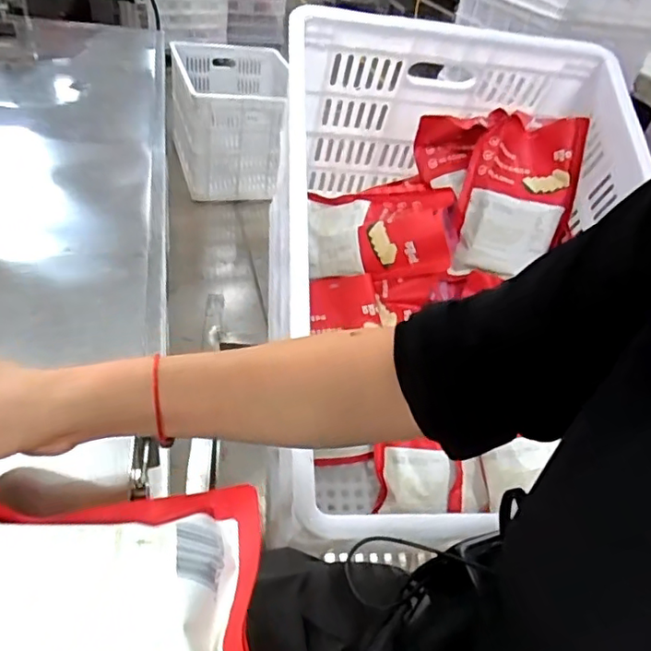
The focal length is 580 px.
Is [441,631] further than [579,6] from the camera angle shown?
No

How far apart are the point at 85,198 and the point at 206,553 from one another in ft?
3.12

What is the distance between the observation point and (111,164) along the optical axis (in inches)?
43.60

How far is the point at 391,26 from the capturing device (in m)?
0.78

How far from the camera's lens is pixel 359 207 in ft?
3.07

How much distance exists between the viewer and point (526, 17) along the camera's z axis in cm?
194.0

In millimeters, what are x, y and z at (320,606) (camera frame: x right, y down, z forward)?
(-4, 245, 506)

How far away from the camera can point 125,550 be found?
0.986 feet

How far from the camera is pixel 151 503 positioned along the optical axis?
34.1 cm

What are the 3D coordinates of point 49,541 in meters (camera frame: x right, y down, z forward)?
(-0.140, 0.109, 0.294)

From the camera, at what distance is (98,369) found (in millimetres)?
339

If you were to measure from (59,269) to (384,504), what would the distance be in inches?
21.69

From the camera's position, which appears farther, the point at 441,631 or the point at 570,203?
the point at 570,203

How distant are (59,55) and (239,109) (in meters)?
0.55

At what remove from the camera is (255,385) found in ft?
1.19

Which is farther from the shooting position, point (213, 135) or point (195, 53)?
point (195, 53)

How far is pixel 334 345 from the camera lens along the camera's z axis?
1.268 feet

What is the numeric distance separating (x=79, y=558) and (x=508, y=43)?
2.704 ft

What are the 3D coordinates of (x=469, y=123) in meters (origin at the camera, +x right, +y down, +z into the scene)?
(0.231, -0.324, 0.930)

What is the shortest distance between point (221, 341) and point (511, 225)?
0.49 m

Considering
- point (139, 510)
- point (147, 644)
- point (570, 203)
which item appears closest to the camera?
point (147, 644)

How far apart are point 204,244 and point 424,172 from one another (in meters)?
1.15

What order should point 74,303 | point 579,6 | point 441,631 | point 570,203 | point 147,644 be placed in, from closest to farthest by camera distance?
point 147,644 → point 441,631 → point 74,303 → point 570,203 → point 579,6
